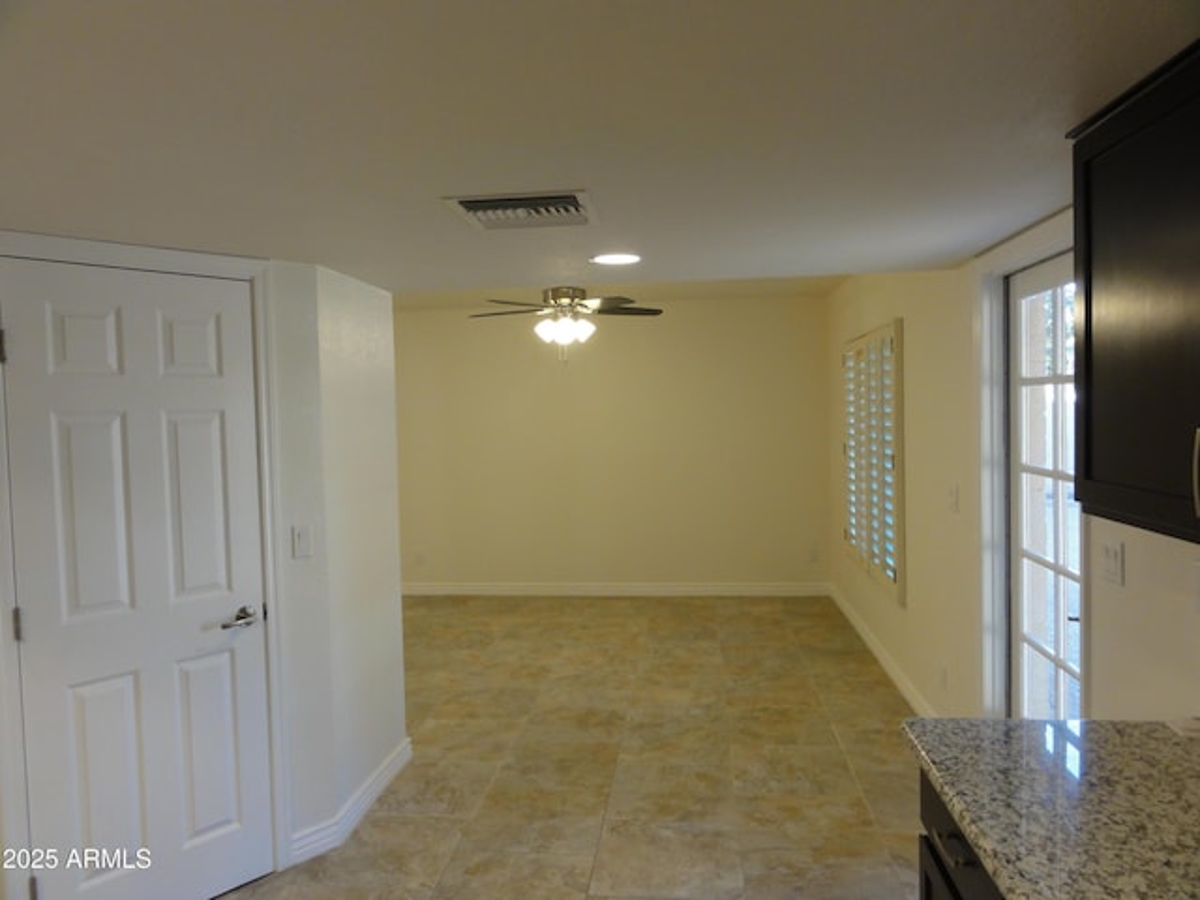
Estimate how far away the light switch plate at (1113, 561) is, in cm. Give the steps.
Opposite edges: (1113, 541), (1114, 584)
Actual size: about 11.3 cm
Size in pixels = sqrt((1114 - 1113)^2 + (584 - 541)^2) = 43 px
Focal length: about 760 px
Depth = focal length * actual size / size in pixels = 760 * 11.3 / 43 = 199.7 cm
